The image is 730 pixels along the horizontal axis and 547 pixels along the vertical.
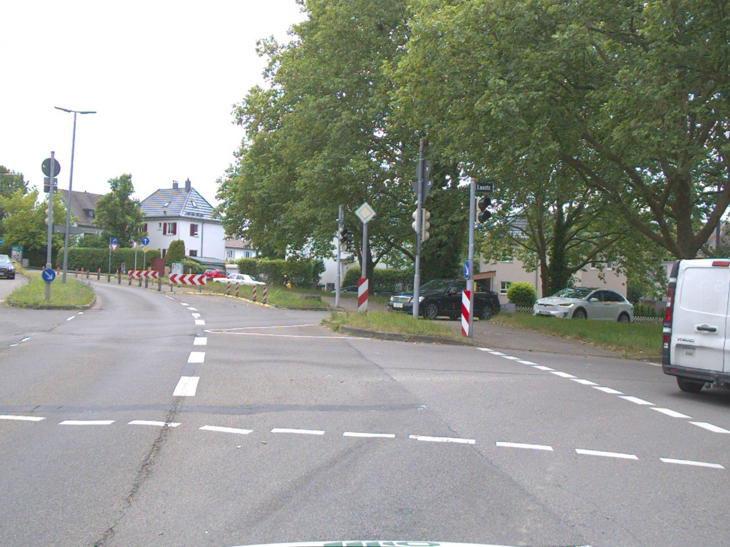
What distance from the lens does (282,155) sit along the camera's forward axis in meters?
37.1

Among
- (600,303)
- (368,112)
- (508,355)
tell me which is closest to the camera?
(508,355)

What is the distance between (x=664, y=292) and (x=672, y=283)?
0.30 meters

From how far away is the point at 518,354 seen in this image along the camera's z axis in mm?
14651

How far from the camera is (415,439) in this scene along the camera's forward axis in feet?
22.0

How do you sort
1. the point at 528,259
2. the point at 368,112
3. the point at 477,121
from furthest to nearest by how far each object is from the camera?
1. the point at 528,259
2. the point at 368,112
3. the point at 477,121

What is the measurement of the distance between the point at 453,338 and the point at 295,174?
86.3 feet

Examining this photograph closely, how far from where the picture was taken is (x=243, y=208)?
148ft

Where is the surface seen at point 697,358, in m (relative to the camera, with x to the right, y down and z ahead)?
(4.56, 1.10, 10.24)

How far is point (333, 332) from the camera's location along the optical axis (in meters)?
17.4

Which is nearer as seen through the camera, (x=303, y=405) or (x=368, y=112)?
(x=303, y=405)

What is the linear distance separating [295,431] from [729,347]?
6.26m

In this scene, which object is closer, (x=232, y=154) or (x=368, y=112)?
(x=368, y=112)

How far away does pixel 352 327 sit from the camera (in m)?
17.2

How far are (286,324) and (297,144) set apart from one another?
19.3 meters

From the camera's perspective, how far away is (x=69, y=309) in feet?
73.9

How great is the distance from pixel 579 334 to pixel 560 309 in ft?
35.1

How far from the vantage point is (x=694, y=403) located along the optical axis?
9.95 metres

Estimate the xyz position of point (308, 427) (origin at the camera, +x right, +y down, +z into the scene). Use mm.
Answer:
(-540, 1410, 7059)

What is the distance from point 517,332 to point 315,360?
350 inches

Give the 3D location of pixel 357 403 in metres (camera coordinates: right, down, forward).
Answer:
(-0.09, 1.40, 8.33)

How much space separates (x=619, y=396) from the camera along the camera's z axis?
9959 millimetres

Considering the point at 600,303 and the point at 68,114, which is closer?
the point at 600,303
